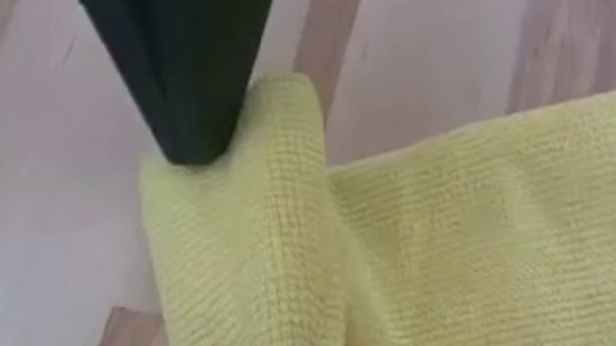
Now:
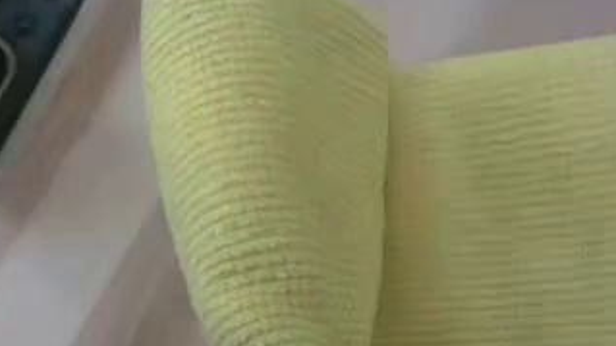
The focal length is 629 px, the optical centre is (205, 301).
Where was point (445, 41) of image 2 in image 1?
[132, 241]
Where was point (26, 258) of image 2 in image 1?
out of view
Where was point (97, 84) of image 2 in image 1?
out of view
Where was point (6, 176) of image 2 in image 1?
out of view
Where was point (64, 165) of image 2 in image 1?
out of view
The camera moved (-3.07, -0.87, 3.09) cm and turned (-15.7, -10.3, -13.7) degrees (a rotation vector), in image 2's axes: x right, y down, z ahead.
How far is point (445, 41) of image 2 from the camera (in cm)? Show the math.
Same point in image 1: (132, 241)
Lens distortion: small
Without the rotation = (132, 241) rotated by (15.7, 10.3, 13.7) degrees = (283, 56)
Disparity in x = 283 - 445 = -162 px
Pixels from centre = 283 - 205 = 78 px
Depth = (focal length × move right - pixels from centre × move ahead) / disparity = (629 × (-3.07) - 78 × 3.09) / (-162) = (-1931.03 - 241.02) / (-162) = -2172.05 / (-162) = 13.4 cm
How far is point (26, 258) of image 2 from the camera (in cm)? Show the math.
Same point in image 1: out of view, so can't triangulate
Depth by eye ≈ 17.0 cm
